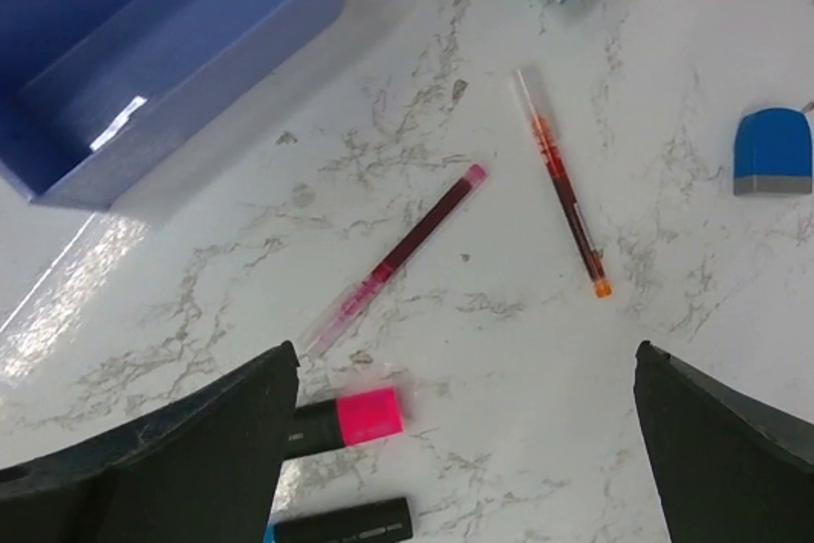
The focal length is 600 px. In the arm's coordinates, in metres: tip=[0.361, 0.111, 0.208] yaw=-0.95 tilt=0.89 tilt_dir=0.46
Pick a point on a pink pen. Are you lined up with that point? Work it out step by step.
Pink pen: at (357, 299)
Where the gripper would land, going straight down: (399, 318)
Gap right in the image: about -0.023 m
Gap up in the image: about 0.012 m
Image right, in the arm's axes = (cos(yaw), sin(yaw)) = (cos(-0.95), sin(-0.95)) = (0.582, -0.813)
Image up, in the arm's axes = (-sin(yaw), cos(yaw)) = (0.813, 0.582)
Move = gap right * image right + gap up * image up = -0.023 * (0.582, -0.813) + 0.012 * (0.813, 0.582) = (-0.004, 0.026) m
Target = tip + move = (0.361, 0.111) + (-0.004, 0.026) = (0.357, 0.137) m
Distance to move = sqrt((-0.004)^2 + 0.026^2) = 0.026 m
Lined up (within 0.02 m)? 0.026 >= 0.02, so no
